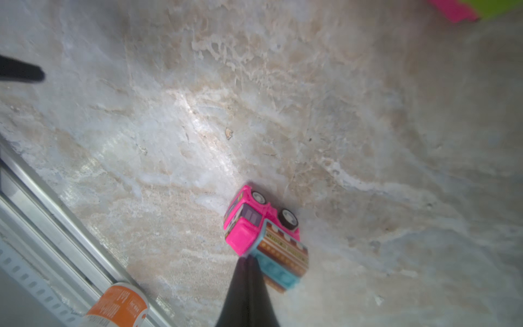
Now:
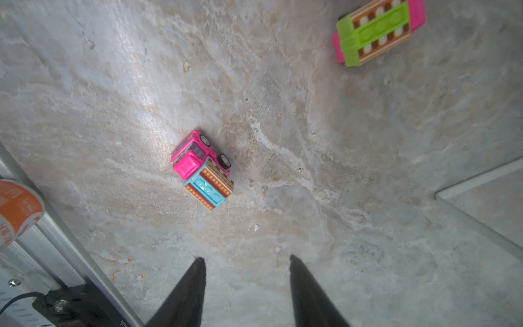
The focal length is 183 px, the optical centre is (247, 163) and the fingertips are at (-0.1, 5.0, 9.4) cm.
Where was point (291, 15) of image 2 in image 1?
[339, 7]
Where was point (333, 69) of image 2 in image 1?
[441, 38]
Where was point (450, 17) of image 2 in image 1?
out of view
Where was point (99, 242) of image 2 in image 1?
out of view
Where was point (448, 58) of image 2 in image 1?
out of view
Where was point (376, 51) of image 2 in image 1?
out of view
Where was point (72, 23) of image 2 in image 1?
[128, 140]
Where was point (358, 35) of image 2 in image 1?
out of view
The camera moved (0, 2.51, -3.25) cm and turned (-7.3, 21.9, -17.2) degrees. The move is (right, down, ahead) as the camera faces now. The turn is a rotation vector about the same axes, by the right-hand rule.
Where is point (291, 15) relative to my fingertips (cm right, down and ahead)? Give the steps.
In image 1: (339, 7)
Lens distortion: small, but non-square pixels can throw off triangulation
Estimated depth ≈ 11.9 cm
Right of the camera ≈ 2.9 cm
Down from the camera ≈ -9.1 cm
Offset = (right, down, depth) − fingertips = (2.9, -9.1, 11.9) − (-0.1, 5.0, 9.4) = (3.0, -14.1, 2.5) cm
If I closed now, would that point be between the fingertips? no
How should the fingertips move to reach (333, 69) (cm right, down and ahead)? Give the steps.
In image 1: (441, 38)
Lens distortion: small
Without the rotation = (441, 38) rotated by (7.3, -21.9, 17.2) degrees = (361, 85)
Disparity in x = 361 − 333 = 28 px
Pixels from centre = 361 − 247 = 114 px
Depth = (focal length × move right − pixels from centre × move ahead) / disparity = (183 × 0 − 114 × (-3.25)) / 28 = (0 − (-370.5)) / 28 = 370.5 / 28 = 13.2 cm
Right of the camera ≈ 6.2 cm
Down from the camera ≈ -6.4 cm
Offset = (right, down, depth) − fingertips = (6.2, -6.4, 13.2) − (-0.1, 5.0, 9.4) = (6.3, -11.4, 3.8) cm
If I closed now, would that point be between the fingertips? no
